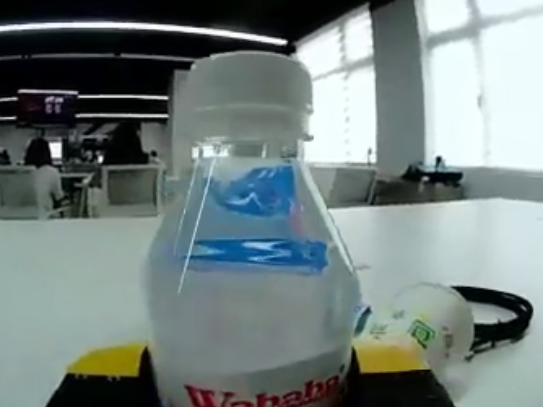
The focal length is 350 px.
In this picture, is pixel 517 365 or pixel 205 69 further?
pixel 517 365

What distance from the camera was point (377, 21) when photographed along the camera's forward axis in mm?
3640

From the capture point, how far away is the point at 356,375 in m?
0.086

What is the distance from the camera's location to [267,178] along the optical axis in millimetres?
88

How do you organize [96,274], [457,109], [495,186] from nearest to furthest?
[96,274] < [495,186] < [457,109]

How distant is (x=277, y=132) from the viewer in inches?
3.47

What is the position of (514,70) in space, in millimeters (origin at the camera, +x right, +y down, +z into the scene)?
(2013, -1039, 2139)

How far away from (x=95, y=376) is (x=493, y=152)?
3086mm

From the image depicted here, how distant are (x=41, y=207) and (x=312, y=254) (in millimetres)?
3310

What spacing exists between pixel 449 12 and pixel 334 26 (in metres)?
2.165

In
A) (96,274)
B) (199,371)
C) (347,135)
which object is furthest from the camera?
(347,135)

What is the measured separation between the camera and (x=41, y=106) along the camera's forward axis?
3.950m

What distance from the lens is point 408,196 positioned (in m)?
2.798

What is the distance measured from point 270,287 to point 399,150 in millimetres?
3718

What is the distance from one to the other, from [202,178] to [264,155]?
1.7 centimetres

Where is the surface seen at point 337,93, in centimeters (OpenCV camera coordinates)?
(92.7, -151.6, 455.8)

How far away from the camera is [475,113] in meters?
2.590

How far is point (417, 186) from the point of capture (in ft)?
8.900

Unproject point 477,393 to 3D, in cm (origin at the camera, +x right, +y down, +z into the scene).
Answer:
(15.2, 14.1, 19.1)

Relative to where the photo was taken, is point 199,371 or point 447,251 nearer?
point 199,371

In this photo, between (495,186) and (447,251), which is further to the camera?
(495,186)

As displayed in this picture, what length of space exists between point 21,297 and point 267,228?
400mm

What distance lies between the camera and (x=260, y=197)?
86mm
